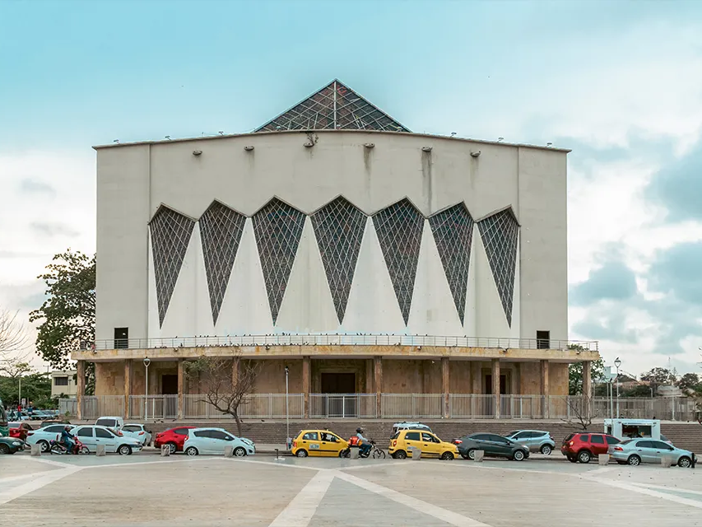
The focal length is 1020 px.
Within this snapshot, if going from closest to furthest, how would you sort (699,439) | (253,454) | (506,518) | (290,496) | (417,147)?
1. (506,518)
2. (290,496)
3. (253,454)
4. (699,439)
5. (417,147)

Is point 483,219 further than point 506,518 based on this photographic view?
Yes

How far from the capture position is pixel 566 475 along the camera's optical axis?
30883mm

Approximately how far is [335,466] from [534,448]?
1322cm

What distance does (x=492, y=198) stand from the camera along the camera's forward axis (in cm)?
6091

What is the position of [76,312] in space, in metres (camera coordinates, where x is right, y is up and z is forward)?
(-18.36, -3.28, 68.25)

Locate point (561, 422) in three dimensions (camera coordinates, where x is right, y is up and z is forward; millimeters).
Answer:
(11048, -8307, 53509)

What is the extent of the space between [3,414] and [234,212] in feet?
55.9

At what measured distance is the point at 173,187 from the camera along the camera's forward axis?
198ft

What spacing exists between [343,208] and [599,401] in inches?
699

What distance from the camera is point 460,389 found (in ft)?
194

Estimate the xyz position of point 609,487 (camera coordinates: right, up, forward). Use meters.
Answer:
(6.61, -5.74, 26.10)

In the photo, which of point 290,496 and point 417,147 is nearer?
point 290,496

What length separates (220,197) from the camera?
194 feet

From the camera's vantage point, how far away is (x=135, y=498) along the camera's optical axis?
22.0 m

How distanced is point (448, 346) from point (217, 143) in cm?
1792

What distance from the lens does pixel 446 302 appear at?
58.7m

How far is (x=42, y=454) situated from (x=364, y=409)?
19089 mm

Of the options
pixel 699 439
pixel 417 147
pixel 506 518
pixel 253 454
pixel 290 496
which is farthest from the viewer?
pixel 417 147

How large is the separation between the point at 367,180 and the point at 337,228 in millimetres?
3220

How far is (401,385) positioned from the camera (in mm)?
57104

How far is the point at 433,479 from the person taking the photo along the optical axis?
28259 millimetres

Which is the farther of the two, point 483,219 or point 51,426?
point 483,219
